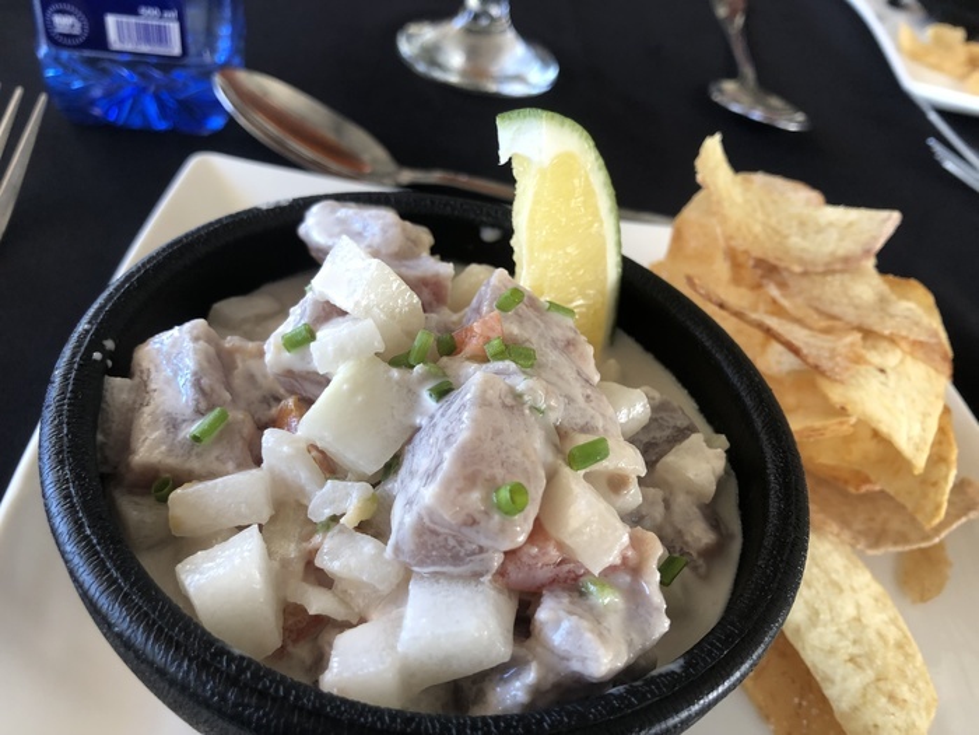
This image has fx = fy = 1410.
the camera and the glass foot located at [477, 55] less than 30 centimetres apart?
No

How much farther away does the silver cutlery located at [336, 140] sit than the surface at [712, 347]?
11.4 centimetres

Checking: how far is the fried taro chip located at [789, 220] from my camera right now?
41.1 centimetres

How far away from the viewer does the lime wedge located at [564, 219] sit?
33.5 centimetres

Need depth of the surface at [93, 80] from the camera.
46.0 centimetres

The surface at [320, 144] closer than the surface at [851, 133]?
Yes

